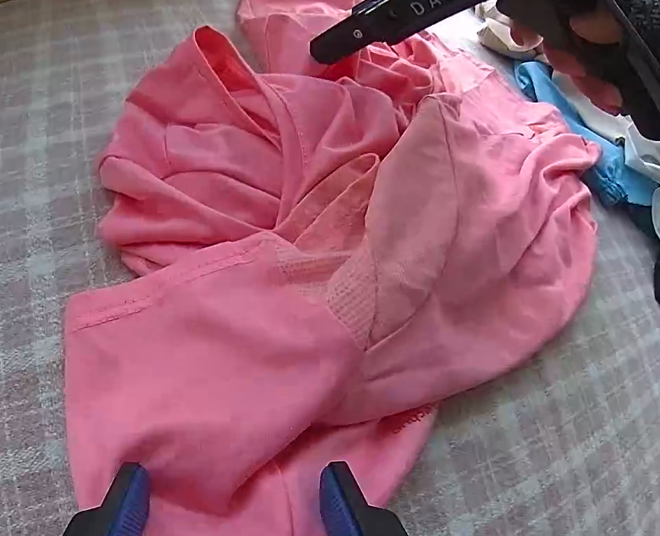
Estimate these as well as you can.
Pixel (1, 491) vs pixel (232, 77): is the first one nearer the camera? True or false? True
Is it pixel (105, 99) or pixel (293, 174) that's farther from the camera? Pixel (105, 99)
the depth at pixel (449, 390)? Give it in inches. 6.3 inches
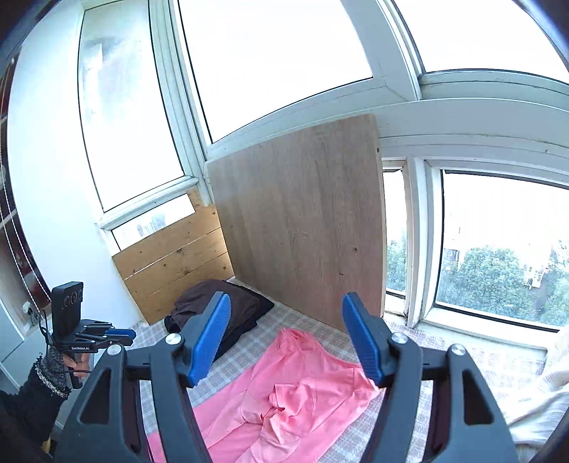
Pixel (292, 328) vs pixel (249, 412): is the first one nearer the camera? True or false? False
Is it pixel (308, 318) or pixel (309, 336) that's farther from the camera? Pixel (308, 318)
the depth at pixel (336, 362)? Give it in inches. 14.8 inches
